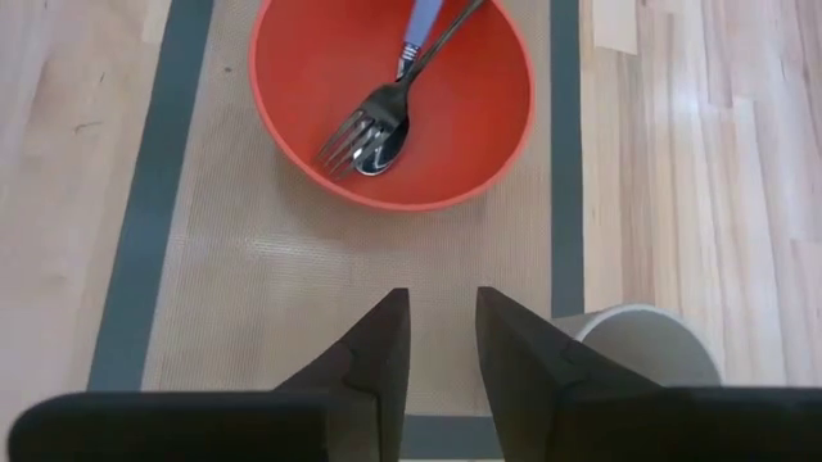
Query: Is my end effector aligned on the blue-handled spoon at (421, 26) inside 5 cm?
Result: No.
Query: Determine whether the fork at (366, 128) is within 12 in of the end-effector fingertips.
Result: Yes.
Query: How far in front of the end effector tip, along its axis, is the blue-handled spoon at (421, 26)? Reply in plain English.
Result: The approach-axis offset between the TCP and the blue-handled spoon at (421, 26) is 16.9 cm.
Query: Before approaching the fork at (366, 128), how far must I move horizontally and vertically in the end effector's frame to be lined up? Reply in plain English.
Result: Aligning the claw with the fork at (366, 128) in the gripper's own frame takes 3.5 cm to the left and 2.6 cm up.
